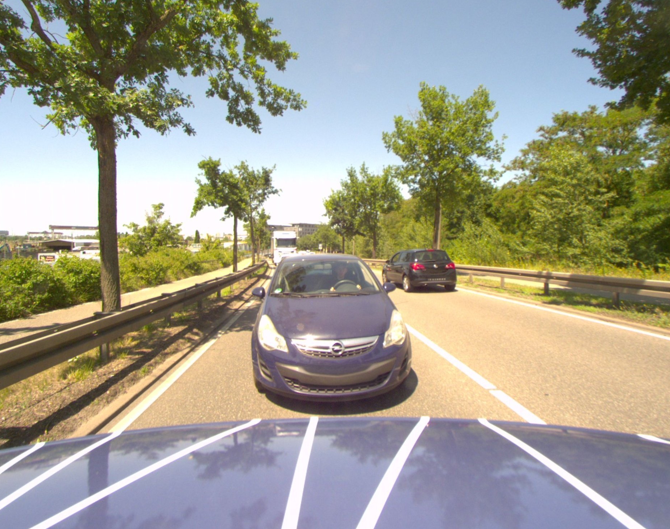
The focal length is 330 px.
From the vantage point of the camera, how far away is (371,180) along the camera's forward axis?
90.9 ft

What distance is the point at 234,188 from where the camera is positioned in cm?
1660

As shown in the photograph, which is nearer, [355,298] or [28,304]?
[355,298]

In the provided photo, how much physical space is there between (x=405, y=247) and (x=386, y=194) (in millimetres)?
14071

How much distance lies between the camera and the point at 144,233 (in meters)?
22.0

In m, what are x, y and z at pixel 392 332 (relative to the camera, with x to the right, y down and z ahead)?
(0.56, 0.69, 3.43)

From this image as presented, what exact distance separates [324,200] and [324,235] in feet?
41.6

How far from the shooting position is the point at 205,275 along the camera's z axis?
21.1m

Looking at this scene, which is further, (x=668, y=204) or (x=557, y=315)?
(x=668, y=204)

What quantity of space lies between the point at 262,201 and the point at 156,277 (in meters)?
15.6

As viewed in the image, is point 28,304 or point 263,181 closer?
point 28,304

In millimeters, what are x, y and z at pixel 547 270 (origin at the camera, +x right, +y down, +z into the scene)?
(10465, 265, 17114)

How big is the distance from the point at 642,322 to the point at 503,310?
2.55m

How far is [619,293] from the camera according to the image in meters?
7.01

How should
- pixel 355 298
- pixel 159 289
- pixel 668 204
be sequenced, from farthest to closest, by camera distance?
1. pixel 668 204
2. pixel 159 289
3. pixel 355 298

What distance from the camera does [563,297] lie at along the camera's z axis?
33.5 ft

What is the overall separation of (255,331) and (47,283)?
740 centimetres

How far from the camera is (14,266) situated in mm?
7305

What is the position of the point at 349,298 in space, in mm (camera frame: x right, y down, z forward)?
(168, 449, 4382)

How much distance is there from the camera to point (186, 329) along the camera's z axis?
6458 millimetres

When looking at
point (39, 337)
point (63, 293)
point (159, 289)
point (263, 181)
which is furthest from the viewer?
point (263, 181)

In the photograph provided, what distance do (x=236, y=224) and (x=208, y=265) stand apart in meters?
9.38

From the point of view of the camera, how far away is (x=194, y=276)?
1944cm
